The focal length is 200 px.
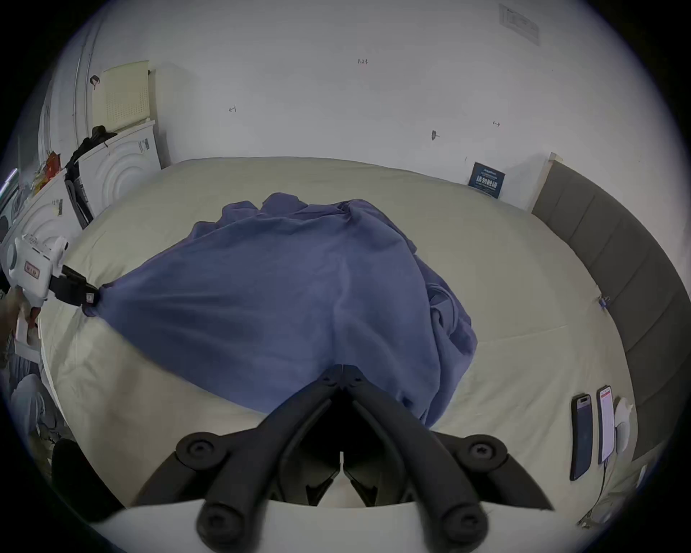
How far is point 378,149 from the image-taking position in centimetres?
78.2

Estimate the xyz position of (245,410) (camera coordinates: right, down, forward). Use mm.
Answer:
(-94, 126, 151)

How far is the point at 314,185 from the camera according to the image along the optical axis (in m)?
0.526

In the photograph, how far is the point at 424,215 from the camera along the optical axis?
0.451 m

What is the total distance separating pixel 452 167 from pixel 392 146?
0.293 m

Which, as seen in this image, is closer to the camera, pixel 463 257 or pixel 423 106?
pixel 463 257

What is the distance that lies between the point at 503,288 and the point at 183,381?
0.489 m

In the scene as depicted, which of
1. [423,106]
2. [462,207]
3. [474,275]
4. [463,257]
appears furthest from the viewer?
[423,106]

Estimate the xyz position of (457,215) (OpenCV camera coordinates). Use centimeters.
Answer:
(29.8, -16.4, 47.9)

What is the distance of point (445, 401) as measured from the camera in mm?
153

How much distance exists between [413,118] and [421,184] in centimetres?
33.6

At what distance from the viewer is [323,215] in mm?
340

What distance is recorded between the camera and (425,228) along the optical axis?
40.6cm

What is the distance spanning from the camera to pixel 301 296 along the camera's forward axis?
8.88 inches

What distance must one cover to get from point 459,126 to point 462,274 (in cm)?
76.4

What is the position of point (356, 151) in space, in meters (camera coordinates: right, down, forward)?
(0.048, -0.559, 0.801)

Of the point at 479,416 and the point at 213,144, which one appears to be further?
the point at 213,144

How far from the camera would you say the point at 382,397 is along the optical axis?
7.5 cm

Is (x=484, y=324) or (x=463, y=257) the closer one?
(x=484, y=324)

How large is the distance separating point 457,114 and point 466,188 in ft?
1.098

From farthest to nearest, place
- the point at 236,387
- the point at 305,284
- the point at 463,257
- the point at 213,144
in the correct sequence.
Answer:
the point at 213,144, the point at 463,257, the point at 305,284, the point at 236,387

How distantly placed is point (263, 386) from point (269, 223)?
0.747 ft

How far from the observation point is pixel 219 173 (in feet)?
2.051
